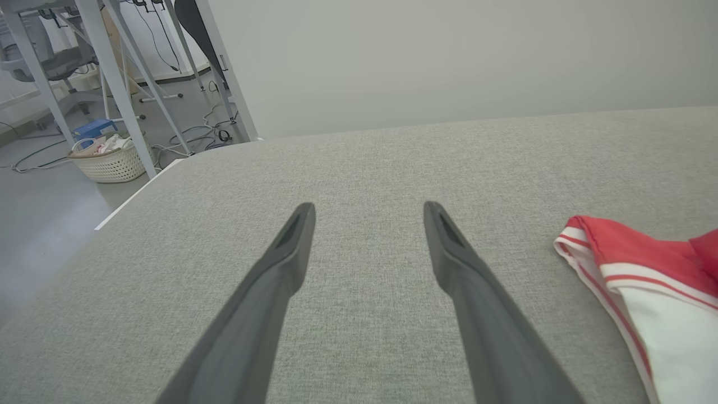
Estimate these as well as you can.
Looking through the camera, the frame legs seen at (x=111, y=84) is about 89 cm away.
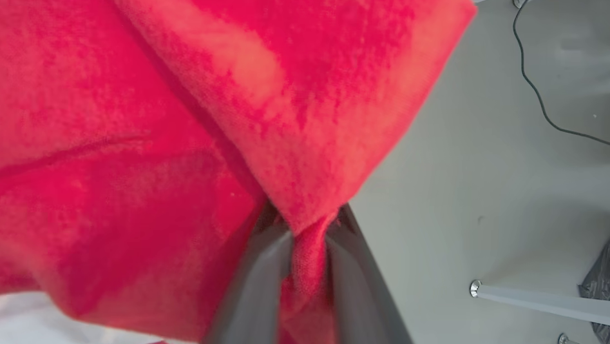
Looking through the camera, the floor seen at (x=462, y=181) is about 84 cm away.
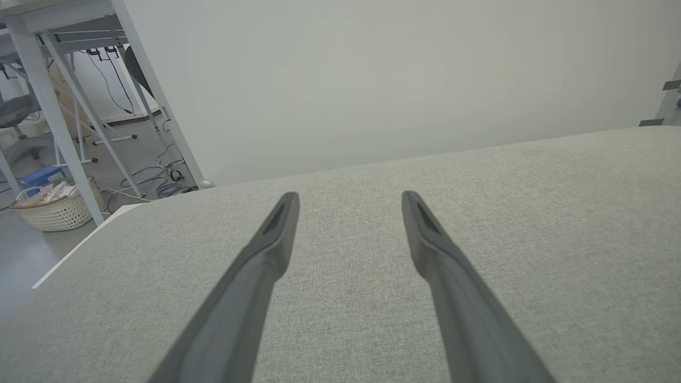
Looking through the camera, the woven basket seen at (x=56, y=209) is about 104 cm away.
